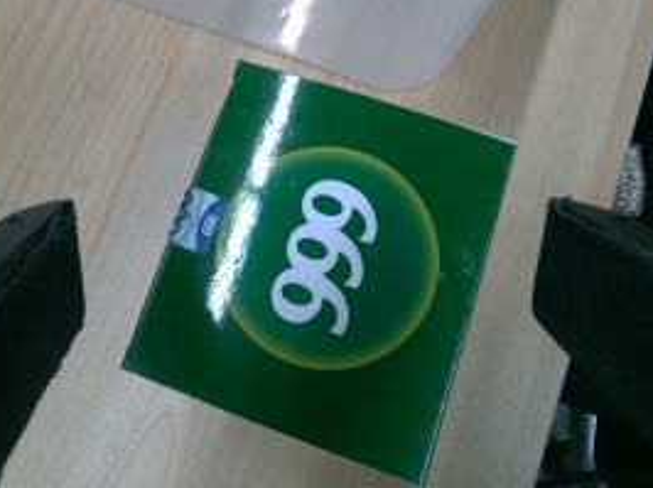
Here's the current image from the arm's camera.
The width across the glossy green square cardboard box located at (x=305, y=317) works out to seven centimetres.
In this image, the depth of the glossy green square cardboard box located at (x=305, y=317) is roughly thirteen centimetres.
